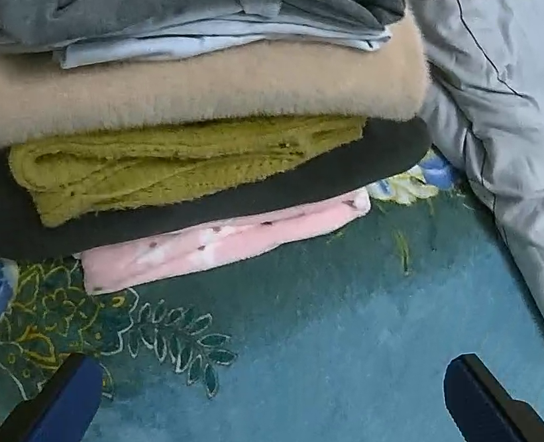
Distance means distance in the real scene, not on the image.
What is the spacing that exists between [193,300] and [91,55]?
0.708 feet

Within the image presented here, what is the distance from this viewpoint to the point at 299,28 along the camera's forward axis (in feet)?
0.615

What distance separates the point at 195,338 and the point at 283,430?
0.100 meters

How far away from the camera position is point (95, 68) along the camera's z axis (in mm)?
169

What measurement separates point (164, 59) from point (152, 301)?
205mm

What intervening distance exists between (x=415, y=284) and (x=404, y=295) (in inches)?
0.72

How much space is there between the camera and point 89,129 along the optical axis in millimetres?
178

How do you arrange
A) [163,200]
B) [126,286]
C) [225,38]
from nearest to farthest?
1. [225,38]
2. [163,200]
3. [126,286]

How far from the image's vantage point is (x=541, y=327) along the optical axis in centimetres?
35.6

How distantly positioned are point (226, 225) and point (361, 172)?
108 mm

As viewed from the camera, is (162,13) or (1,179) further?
(1,179)

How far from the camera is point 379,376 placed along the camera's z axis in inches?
12.21

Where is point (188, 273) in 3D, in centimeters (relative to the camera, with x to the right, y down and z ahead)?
(-6.9, 4.3, 32.6)

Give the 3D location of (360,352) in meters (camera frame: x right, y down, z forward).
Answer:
(0.074, 0.109, 0.319)

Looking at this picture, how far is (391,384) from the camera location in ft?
1.008

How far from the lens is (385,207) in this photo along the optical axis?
1.308 ft

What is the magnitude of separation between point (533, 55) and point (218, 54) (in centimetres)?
43.6

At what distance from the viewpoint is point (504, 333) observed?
34.7 cm

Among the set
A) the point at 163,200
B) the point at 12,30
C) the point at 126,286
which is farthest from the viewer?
the point at 126,286

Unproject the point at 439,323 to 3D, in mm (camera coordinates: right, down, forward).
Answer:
(155, 93, 343)

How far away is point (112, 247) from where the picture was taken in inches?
11.94
